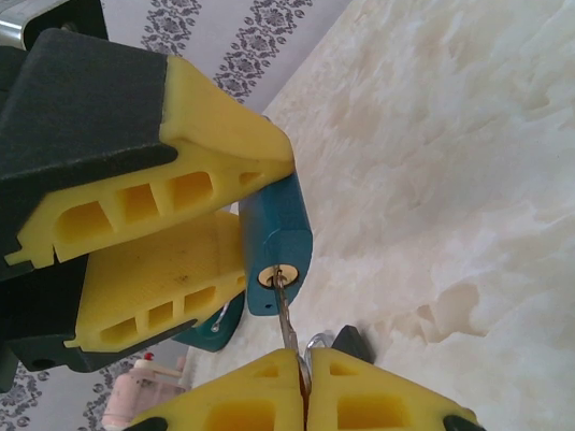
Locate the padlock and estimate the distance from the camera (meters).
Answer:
(276, 234), 0.101 meters

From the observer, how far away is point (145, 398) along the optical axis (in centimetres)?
51.3

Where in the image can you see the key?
(285, 310)

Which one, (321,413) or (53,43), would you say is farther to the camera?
(53,43)

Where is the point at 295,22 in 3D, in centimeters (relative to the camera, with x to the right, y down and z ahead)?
(1.1, -28.3, 61.5)

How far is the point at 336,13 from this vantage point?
585 mm

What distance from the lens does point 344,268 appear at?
1.007ft

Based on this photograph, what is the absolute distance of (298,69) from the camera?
0.669 metres

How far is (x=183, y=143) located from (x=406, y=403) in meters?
0.064

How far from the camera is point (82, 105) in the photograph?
0.290ft

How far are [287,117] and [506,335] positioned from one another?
1.624ft

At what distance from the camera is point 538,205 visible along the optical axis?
0.177 metres

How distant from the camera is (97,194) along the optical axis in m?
0.085

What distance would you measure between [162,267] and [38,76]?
60mm

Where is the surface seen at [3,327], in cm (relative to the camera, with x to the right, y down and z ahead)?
(-7.5, 2.9, 11.2)

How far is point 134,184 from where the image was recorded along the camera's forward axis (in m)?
0.088

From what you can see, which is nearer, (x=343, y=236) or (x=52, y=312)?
(x=52, y=312)

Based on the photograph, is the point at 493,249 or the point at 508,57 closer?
the point at 493,249

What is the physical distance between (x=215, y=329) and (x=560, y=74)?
1.215 feet
